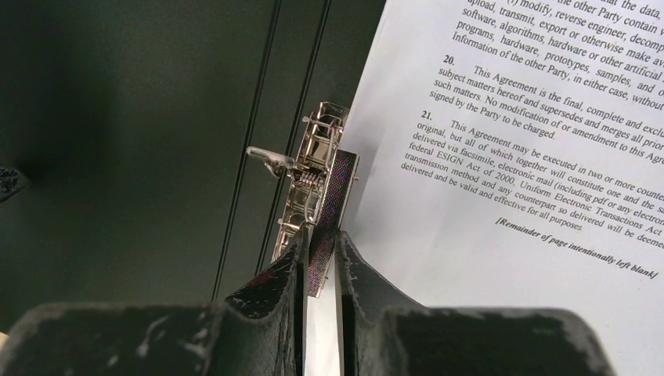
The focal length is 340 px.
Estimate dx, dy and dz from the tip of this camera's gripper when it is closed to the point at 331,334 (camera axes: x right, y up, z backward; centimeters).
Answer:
(0.4, -5.0, -1.6)

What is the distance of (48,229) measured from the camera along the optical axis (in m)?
0.19

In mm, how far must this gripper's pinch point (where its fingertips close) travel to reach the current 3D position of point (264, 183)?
37

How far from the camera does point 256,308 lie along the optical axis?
0.07 m

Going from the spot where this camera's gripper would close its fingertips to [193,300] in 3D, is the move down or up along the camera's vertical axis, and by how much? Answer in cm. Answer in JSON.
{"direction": "down", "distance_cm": 3.9}

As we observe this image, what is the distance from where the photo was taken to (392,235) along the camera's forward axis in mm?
146

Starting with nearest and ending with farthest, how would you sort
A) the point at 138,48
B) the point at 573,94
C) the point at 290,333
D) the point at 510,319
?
the point at 510,319 → the point at 290,333 → the point at 573,94 → the point at 138,48

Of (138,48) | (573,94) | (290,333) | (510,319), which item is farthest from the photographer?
(138,48)

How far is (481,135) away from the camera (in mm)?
131

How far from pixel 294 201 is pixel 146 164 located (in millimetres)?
77

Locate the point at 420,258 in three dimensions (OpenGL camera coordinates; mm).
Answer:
(39, -30, -149)

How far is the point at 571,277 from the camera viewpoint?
144 millimetres

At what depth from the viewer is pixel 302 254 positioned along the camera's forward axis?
0.11 meters

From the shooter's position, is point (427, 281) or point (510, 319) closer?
point (510, 319)

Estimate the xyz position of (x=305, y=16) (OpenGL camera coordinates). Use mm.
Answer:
(-10, 68, -132)

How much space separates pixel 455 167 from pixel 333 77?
61mm

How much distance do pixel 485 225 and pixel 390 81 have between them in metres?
0.07

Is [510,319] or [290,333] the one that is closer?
[510,319]

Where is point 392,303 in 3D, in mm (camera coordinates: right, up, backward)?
(13, -25, -75)

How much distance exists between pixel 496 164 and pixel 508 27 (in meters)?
0.05

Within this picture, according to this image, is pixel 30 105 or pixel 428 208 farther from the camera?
pixel 30 105

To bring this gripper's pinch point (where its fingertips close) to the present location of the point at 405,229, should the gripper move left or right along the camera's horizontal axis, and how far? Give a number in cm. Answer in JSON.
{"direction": "right", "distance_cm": 3.5}

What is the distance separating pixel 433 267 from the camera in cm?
14.9

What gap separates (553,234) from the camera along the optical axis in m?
0.14

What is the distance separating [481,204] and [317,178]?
0.224 ft

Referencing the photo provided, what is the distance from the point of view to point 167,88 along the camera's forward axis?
0.15 m

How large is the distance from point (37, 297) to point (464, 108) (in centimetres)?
26.0
